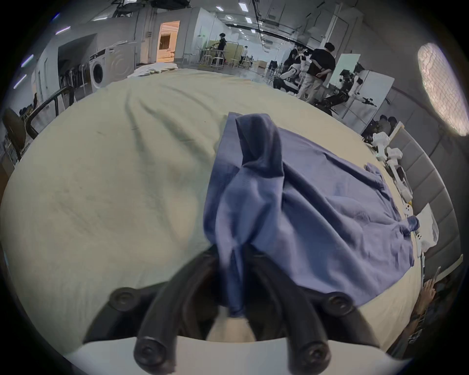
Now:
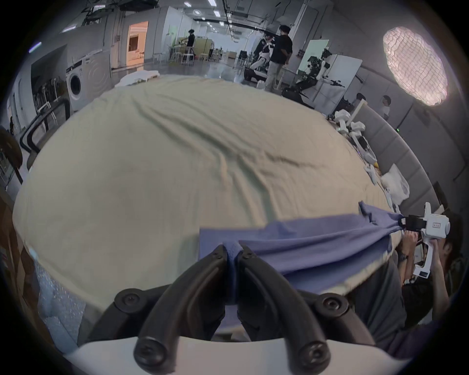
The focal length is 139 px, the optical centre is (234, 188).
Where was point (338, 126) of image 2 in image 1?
[375, 151]
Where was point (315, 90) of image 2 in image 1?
[345, 107]
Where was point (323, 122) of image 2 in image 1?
[362, 145]
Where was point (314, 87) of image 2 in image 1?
[344, 103]
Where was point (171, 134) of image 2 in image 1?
[141, 144]
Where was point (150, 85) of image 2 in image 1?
[159, 77]
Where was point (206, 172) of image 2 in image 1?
[172, 248]
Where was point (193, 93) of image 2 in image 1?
[206, 87]
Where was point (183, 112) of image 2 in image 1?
[179, 108]
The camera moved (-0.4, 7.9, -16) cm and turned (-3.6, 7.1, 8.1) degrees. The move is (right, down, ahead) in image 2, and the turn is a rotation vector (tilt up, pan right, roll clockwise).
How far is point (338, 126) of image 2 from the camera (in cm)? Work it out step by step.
Same point in image 1: (375, 151)
Lens distortion: too large to triangulate
Depth by eye: about 83.2 cm
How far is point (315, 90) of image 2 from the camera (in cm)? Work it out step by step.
Same point in image 1: (345, 107)
Lens distortion: too large to triangulate
Depth by eye: about 262.0 cm
